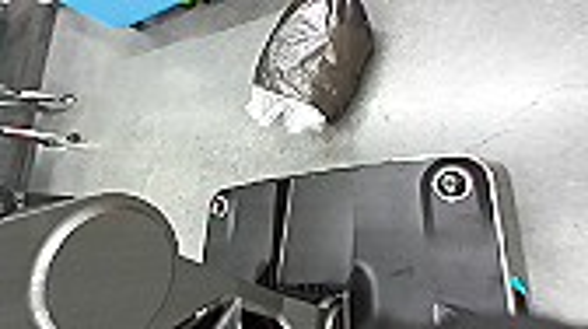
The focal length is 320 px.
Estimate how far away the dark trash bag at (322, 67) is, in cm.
87.9
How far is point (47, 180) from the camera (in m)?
2.28
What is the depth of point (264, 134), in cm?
113.0
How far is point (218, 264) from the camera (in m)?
0.76
